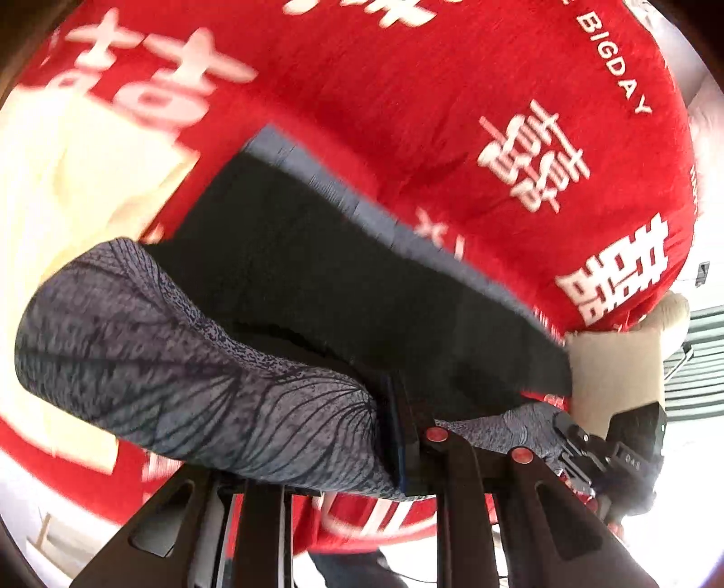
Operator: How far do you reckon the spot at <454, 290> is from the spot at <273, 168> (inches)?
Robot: 10.9 in
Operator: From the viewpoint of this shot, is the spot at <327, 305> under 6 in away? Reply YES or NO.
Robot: NO
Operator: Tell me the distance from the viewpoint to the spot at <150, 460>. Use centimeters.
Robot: 14.7 cm
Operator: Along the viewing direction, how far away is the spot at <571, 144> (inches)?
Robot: 10.7 in
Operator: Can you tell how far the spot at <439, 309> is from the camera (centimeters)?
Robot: 34.7 cm
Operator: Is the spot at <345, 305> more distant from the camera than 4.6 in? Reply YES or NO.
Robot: YES
